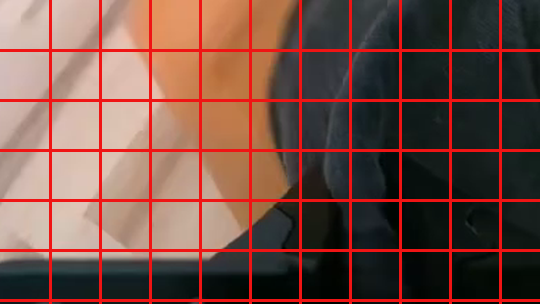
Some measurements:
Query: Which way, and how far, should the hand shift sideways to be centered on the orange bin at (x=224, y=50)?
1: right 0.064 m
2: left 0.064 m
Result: 2
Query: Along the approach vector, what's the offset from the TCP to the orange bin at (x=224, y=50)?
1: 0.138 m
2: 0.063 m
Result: 1
